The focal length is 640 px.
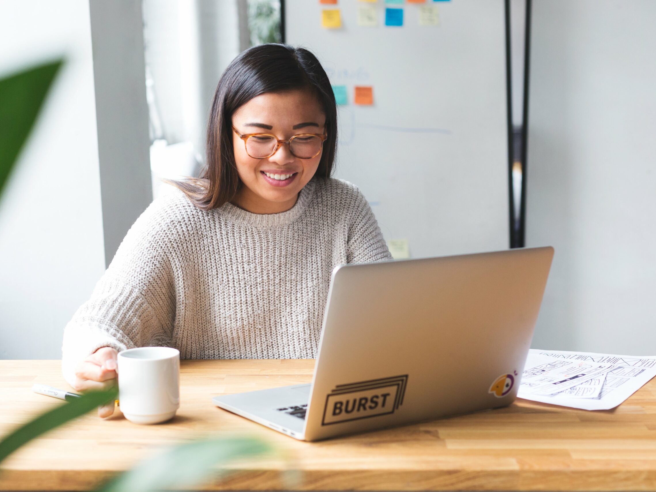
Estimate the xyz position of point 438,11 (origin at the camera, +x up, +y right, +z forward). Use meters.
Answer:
(0.88, 0.41, 2.41)

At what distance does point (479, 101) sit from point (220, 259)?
146cm

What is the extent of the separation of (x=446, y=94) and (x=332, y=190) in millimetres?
1079

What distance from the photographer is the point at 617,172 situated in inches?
100

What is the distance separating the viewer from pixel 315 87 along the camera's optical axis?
4.48ft

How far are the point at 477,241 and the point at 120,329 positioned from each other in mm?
1686

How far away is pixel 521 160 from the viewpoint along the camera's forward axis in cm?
254

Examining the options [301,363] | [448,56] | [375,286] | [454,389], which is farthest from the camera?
[448,56]

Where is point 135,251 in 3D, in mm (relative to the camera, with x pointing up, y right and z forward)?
(-12, -392, 1290)

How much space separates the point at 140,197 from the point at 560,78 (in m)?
1.67

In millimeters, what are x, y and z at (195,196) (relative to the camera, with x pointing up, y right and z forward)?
(109, -294, 1404)

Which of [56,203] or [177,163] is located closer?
[56,203]

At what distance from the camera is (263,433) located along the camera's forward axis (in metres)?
0.80

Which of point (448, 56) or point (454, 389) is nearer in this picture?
point (454, 389)

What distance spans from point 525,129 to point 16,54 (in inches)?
71.6

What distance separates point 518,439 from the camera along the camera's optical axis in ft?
2.55

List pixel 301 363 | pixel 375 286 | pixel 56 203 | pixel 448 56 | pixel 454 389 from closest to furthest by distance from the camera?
1. pixel 375 286
2. pixel 454 389
3. pixel 301 363
4. pixel 56 203
5. pixel 448 56

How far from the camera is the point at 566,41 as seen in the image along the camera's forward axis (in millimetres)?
2502

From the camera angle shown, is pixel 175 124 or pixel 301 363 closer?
pixel 301 363

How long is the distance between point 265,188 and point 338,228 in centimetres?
25

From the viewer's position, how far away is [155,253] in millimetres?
1304

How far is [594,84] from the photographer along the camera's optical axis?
8.27 feet

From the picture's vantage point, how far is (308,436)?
0.75 meters
